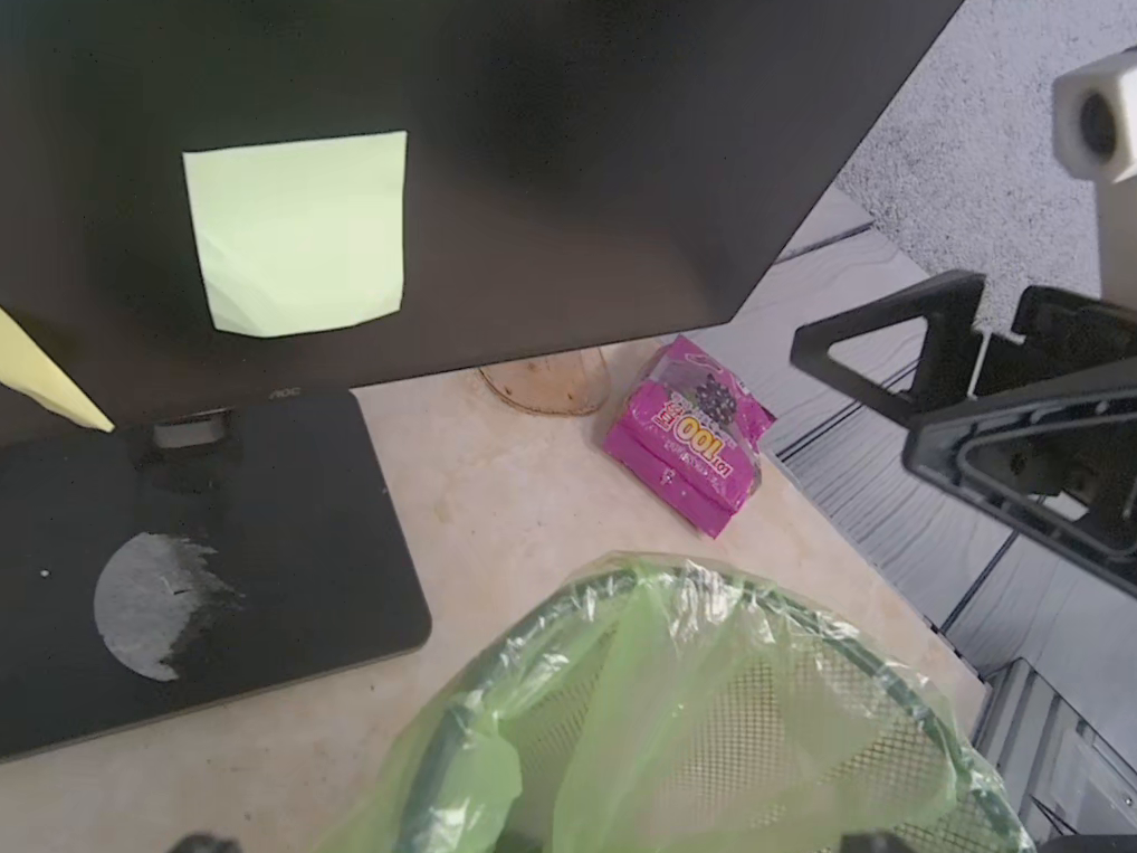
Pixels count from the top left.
Q1. How wide must the gripper open to fit around the pink packet? Answer in centimetres.
A1. 13.6 centimetres

